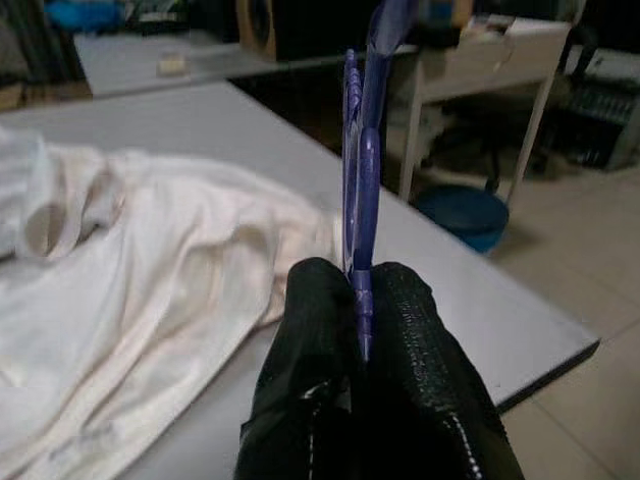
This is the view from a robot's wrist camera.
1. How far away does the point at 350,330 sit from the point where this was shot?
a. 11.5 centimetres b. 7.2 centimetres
b
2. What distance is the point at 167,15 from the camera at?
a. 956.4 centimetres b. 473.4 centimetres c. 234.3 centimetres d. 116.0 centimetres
d
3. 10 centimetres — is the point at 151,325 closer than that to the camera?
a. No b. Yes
a
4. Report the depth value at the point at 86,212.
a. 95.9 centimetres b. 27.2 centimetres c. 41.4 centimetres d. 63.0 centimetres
b
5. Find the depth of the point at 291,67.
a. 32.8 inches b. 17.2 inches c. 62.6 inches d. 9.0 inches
a
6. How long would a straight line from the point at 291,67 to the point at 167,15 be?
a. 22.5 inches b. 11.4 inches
a
